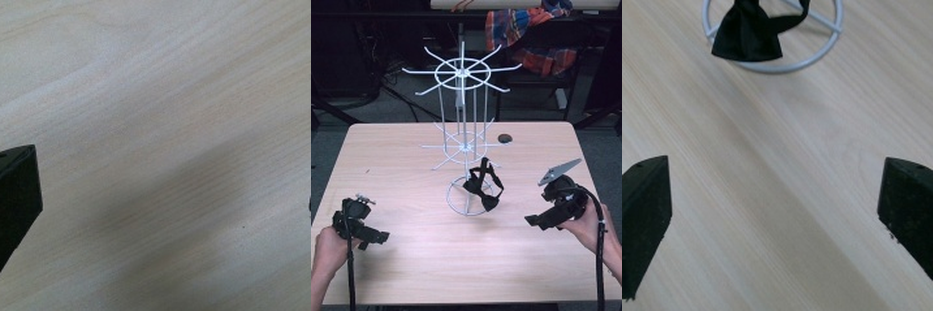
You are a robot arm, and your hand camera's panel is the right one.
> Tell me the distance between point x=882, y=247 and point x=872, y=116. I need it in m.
0.109 metres
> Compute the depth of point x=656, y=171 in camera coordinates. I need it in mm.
81 millimetres
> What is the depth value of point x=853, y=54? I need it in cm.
27.4 centimetres
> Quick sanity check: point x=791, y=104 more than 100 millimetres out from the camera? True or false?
true
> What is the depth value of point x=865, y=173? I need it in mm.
245 millimetres
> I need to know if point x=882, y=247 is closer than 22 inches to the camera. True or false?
true
